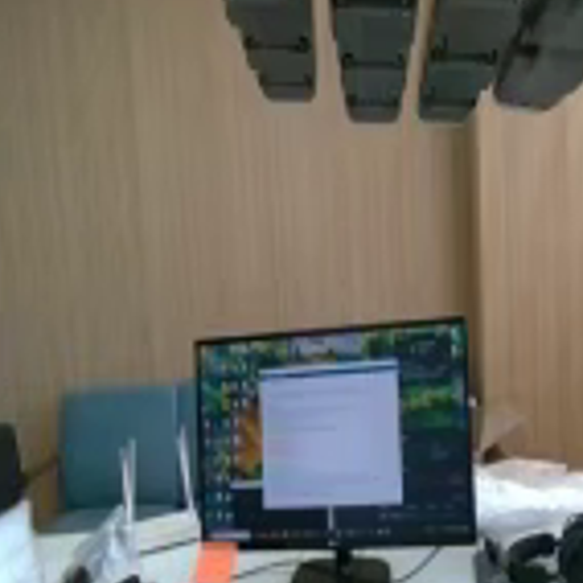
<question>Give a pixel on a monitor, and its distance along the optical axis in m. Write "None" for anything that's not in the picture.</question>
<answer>(334, 437), 1.08m</answer>
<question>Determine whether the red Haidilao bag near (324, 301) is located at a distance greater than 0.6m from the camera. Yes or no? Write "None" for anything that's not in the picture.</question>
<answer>None</answer>
